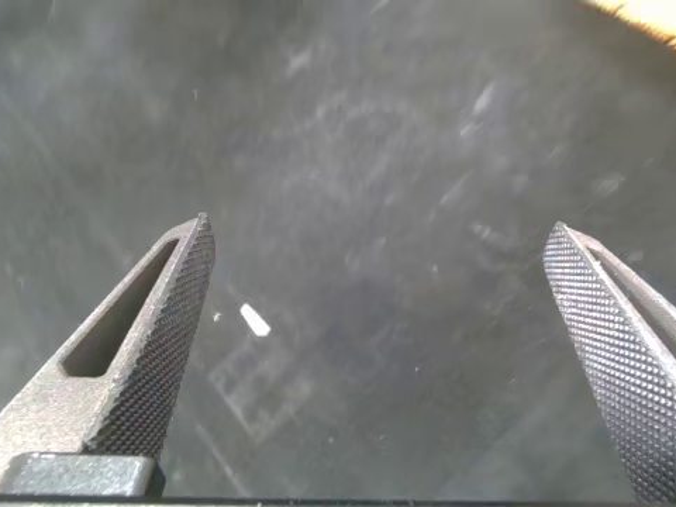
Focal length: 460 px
The distance between the lens and the spot at pixel (317, 289) is 0.261 m.
Comparing how far the spot at pixel (240, 271) and the spot at pixel (461, 316) are from the camera, the nearer is the spot at pixel (461, 316).
In camera coordinates, the spot at pixel (231, 273) has a depth of 0.277 m.
